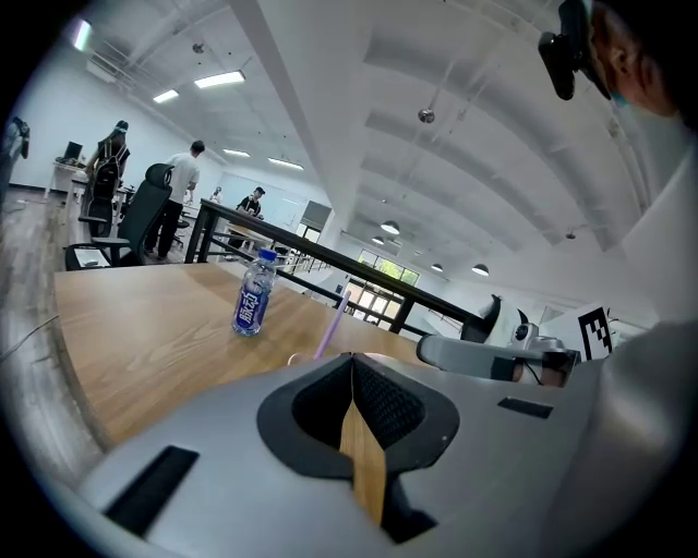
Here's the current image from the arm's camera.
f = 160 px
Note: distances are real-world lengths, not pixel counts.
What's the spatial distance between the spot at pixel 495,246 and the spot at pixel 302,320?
Around 6.6 m
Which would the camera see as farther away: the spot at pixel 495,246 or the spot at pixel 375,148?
The spot at pixel 495,246
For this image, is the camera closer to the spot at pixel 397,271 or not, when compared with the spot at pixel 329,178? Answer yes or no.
No
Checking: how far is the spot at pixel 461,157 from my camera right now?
Around 2.5 m
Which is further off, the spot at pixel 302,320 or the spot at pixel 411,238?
The spot at pixel 411,238
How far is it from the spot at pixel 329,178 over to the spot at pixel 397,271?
Around 5.1 m
